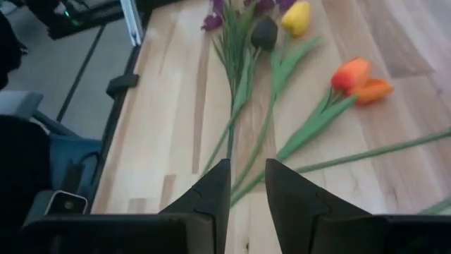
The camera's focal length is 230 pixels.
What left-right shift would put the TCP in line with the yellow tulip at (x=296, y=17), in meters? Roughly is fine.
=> 0.08 m right
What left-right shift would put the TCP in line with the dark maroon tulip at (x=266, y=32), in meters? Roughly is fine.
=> 0.04 m right
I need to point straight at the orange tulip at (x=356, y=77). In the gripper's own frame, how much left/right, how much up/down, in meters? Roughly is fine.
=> 0.12 m right and 0.02 m up
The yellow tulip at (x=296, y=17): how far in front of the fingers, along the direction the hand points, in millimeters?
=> about 238 mm
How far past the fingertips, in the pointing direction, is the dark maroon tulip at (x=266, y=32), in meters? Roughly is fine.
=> about 0.23 m
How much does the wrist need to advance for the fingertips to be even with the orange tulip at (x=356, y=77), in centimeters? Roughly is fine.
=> about 14 cm
